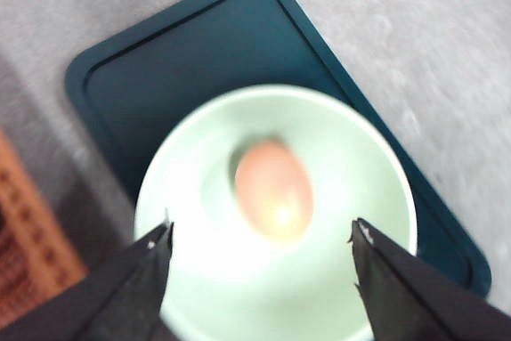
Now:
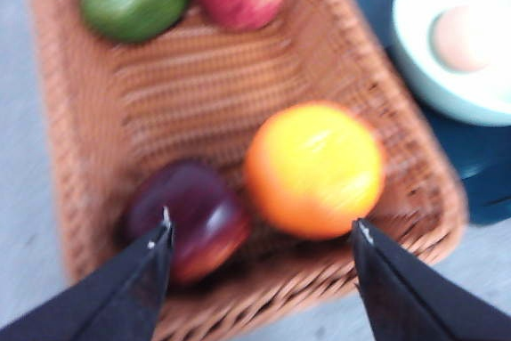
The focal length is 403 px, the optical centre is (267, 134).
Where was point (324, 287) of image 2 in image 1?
out of view
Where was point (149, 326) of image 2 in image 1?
on the gripper
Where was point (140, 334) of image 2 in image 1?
on the gripper
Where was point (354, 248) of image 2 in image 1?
on the gripper
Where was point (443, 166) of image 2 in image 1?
out of view
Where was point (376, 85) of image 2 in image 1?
out of view
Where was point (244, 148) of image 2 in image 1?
out of view
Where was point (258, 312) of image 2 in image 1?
out of view
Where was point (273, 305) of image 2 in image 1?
out of view
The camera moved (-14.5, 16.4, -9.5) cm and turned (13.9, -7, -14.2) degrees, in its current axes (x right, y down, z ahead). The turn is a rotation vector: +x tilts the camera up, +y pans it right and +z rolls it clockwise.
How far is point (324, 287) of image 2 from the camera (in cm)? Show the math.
Same point in image 1: out of view, so can't triangulate
Estimated depth ≈ 19.0 cm
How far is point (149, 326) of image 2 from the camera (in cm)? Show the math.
Same point in image 1: it moves with the camera, so can't triangulate
Estimated depth ≈ 10.3 cm
